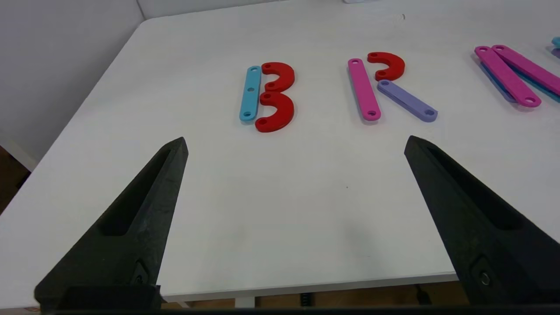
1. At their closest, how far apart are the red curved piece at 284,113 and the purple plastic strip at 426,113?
104 mm.
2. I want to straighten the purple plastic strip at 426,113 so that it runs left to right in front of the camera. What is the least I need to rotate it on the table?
61°.
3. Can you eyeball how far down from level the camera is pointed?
48°.
